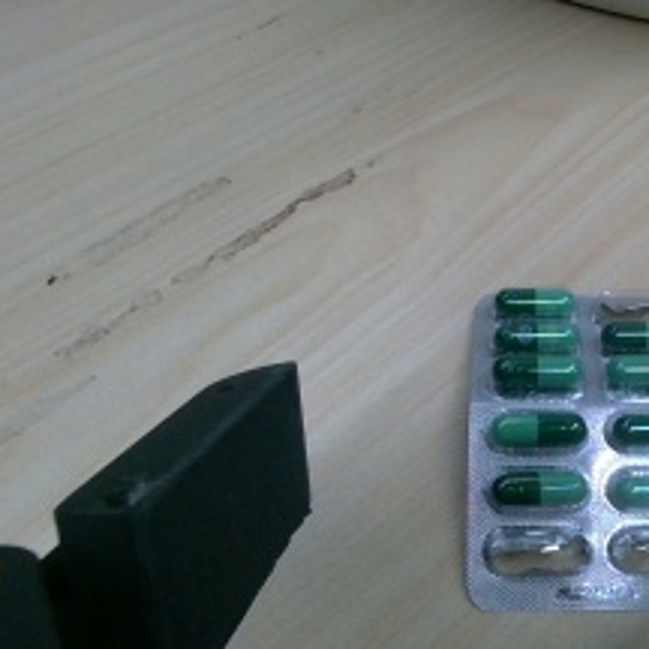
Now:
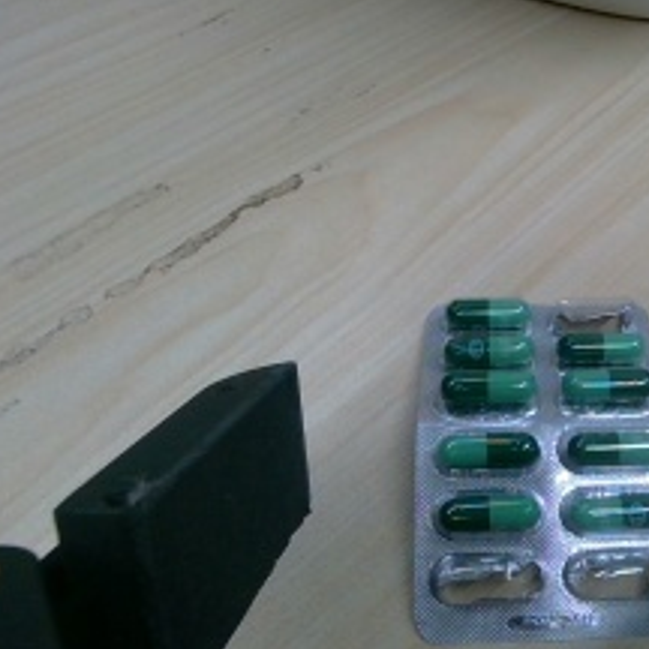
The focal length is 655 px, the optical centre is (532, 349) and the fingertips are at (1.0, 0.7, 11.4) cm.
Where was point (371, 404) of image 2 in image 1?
[424, 385]
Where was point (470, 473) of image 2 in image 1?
[520, 451]
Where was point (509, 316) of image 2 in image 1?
[555, 306]
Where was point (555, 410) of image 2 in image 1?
[600, 393]
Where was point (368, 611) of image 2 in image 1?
[422, 579]
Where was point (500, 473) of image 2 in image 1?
[548, 451]
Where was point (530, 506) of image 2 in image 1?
[577, 482]
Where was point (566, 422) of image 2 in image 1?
[611, 405]
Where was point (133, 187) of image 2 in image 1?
[197, 180]
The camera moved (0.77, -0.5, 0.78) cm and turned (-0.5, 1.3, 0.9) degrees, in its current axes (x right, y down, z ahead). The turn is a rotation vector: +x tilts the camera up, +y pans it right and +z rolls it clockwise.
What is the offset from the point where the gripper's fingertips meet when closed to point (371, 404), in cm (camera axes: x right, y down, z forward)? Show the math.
Same point in image 1: (424, 385)
Lens distortion: small
With the camera's turn undone = (424, 385) rotated by (0.5, -1.3, -0.9) degrees = (409, 381)
Shift in x = 409 - 371 = 38 px
Pixels from centre = 409 - 532 = -123 px
Depth = (focal length * move right - pixels from centre * move ahead) / shift = (655 * 0.77 - (-123) * 0.78) / 38 = (504.35 - (-95.94)) / 38 = 600.29 / 38 = 15.8 cm
Right of the camera = (x - centre x) * depth / focal length = (371 - 532) * 15.8 / 655 = -3.9 cm
Down from the camera = (y - centre y) * depth / focal length = (404 - 349) * 15.8 / 655 = 1.3 cm
From the fingertips = (right, down, depth) - fingertips = (-3.9, 1.3, 15.8) - (1.0, 0.7, 11.4) = (-4.9, 0.6, 4.4) cm
Is that point where the fingertips would close? no
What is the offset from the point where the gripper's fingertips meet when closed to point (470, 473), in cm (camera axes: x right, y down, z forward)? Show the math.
Same point in image 1: (520, 451)
Lens distortion: small
With the camera's turn undone = (520, 451) rotated by (0.5, -1.3, -0.9) degrees = (507, 446)
Shift in x = 507 - 470 = 37 px
Pixels from centre = 507 - 532 = -25 px
Depth = (focal length * move right - pixels from centre * move ahead) / shift = (655 * 0.77 - (-25) * 0.78) / 37 = (504.35 - (-19.5)) / 37 = 523.85 / 37 = 14.2 cm
Right of the camera = (x - centre x) * depth / focal length = (470 - 532) * 14.2 / 655 = -1.3 cm
Down from the camera = (y - centre y) * depth / focal length = (473 - 349) * 14.2 / 655 = 2.7 cm
From the fingertips = (right, down, depth) - fingertips = (-1.3, 2.7, 14.2) - (1.0, 0.7, 11.4) = (-2.3, 2.0, 2.8) cm
Is that point where the fingertips would close? no
